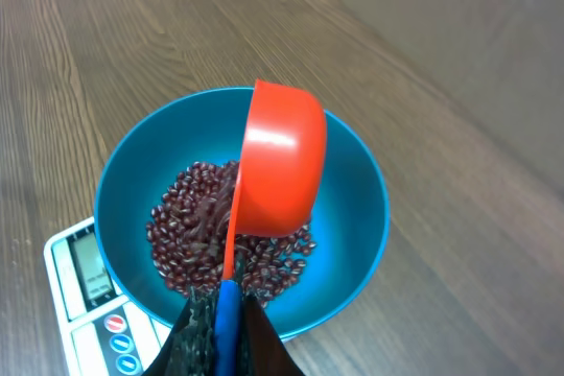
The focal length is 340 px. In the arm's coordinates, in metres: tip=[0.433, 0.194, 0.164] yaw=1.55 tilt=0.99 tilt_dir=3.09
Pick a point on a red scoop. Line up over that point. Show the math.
Red scoop: at (280, 157)
Spot straight below the gripper: (224, 364)
Offset right in the image ≈ 0.016 m
Offset up in the image ≈ 0.050 m
Image right, in the arm's axes = (cos(yaw), sin(yaw)) = (cos(1.55), sin(1.55)) = (0.021, 1.000)
Image up, in the arm's axes = (-sin(yaw), cos(yaw)) = (-1.000, 0.021)
Move = offset right × image right + offset up × image up = 0.016 × (0.021, 1.000) + 0.050 × (-1.000, 0.021) = (-0.050, 0.017) m
Goal = tip + move = (0.433, 0.194) + (-0.050, 0.017) = (0.383, 0.211) m
Distance to move = √((-0.050)² + 0.017²) = 0.053 m
Lined up already (within 0.02 m)? 0.053 ≥ 0.02, so no
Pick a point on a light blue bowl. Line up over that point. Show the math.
Light blue bowl: at (356, 224)
Spot straight below the gripper: (224, 364)
Offset right in the image ≈ 0.081 m
Offset up in the image ≈ 0.074 m
Image right, in the arm's axes = (cos(yaw), sin(yaw)) = (cos(1.55), sin(1.55)) = (0.021, 1.000)
Image up, in the arm's axes = (-sin(yaw), cos(yaw)) = (-1.000, 0.021)
Move = offset right × image right + offset up × image up = 0.081 × (0.021, 1.000) + 0.074 × (-1.000, 0.021) = (-0.072, 0.083) m
Goal = tip + move = (0.433, 0.194) + (-0.072, 0.083) = (0.361, 0.277) m
Distance to move = √((-0.072)² + 0.083²) = 0.110 m
Lined up already (within 0.02 m)? 0.110 ≥ 0.02, so no
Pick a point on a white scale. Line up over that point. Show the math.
White scale: at (74, 265)
Spot straight below the gripper: (224, 364)
Offset right in the image ≈ -0.117 m
Offset up in the image ≈ 0.067 m
Image right, in the arm's axes = (cos(yaw), sin(yaw)) = (cos(1.55), sin(1.55)) = (0.021, 1.000)
Image up, in the arm's axes = (-sin(yaw), cos(yaw)) = (-1.000, 0.021)
Move = offset right × image right + offset up × image up = -0.117 × (0.021, 1.000) + 0.067 × (-1.000, 0.021) = (-0.069, -0.116) m
Goal = tip + move = (0.433, 0.194) + (-0.069, -0.116) = (0.364, 0.078) m
Distance to move = √((-0.069)² + (-0.116)²) = 0.135 m
Lined up already (within 0.02 m)? 0.135 ≥ 0.02, so no
